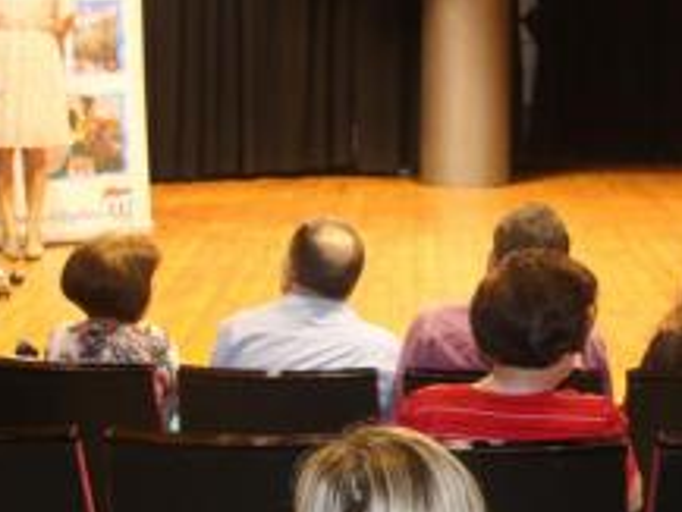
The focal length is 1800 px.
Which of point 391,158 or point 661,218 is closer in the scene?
point 661,218

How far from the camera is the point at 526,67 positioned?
12.0 meters

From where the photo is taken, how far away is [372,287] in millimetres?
7326

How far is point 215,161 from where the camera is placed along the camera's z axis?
37.4ft

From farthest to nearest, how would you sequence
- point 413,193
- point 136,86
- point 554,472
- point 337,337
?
point 413,193
point 136,86
point 337,337
point 554,472

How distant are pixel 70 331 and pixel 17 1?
3773mm

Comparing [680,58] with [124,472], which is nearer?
[124,472]

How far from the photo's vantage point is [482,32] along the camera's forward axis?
35.9 ft

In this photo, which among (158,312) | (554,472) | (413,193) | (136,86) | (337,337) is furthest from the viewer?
(413,193)

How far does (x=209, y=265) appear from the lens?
7931mm

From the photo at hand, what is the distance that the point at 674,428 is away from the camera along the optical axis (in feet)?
11.9

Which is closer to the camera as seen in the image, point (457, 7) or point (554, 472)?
point (554, 472)

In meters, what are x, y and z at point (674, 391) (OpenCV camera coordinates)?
(0.67, 0.27, 3.59)

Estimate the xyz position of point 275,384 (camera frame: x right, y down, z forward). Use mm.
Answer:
(-125, 247, 3521)

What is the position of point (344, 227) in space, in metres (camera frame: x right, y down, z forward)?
(0.01, -0.06, 4.09)

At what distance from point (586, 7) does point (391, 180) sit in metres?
1.91

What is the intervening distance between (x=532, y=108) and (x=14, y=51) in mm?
5115

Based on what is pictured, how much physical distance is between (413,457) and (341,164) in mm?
10100

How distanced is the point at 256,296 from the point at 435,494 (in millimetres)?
5467

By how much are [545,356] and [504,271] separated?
0.18 meters

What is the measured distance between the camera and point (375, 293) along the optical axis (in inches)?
283

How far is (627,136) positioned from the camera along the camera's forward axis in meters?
12.3

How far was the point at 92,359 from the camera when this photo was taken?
13.4ft
